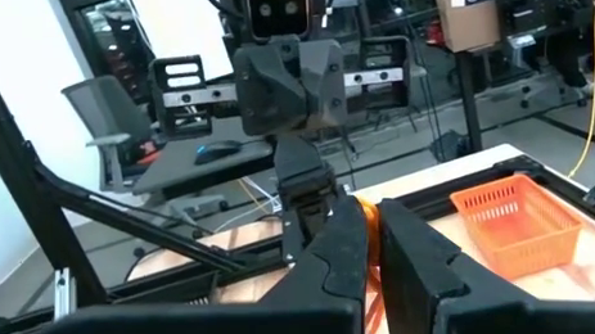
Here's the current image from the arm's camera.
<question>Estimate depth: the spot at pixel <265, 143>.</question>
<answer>The camera is 1081 mm from the spot at pixel <265, 143>.</answer>
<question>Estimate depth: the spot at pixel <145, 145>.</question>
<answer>The camera is 2915 mm from the spot at pixel <145, 145>.</answer>
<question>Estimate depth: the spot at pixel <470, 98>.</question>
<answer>The camera is 2475 mm from the spot at pixel <470, 98>.</answer>
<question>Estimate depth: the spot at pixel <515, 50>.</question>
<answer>The camera is 2065 mm from the spot at pixel <515, 50>.</answer>
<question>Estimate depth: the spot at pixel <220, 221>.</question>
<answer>The camera is 2945 mm from the spot at pixel <220, 221>.</answer>
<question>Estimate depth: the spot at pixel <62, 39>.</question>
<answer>The camera is 3297 mm from the spot at pixel <62, 39>.</answer>
